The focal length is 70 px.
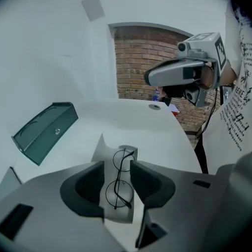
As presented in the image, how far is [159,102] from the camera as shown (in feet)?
1.556

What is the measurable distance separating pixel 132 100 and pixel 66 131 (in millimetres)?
408

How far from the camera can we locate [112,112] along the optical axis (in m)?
0.359

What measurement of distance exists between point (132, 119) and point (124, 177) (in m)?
0.225

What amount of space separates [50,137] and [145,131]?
12.84 inches

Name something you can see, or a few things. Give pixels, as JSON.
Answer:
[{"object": "glasses", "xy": [119, 182]}]

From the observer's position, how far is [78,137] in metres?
0.224

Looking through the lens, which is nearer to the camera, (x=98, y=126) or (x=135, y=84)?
(x=98, y=126)

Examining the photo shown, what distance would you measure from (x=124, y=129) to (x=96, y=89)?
0.716 meters

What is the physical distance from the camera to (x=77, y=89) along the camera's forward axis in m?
0.448

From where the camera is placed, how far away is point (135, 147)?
0.641ft

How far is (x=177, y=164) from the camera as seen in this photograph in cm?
17.0

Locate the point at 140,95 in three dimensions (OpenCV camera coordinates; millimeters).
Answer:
(212, -419, 997)

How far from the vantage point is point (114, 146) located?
0.211 meters

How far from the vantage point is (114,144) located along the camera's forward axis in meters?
0.216

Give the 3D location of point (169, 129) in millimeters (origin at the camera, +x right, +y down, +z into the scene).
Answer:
(171, 12, 277)

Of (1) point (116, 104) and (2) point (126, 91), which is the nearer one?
(1) point (116, 104)

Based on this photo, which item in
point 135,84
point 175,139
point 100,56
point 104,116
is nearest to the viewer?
point 175,139
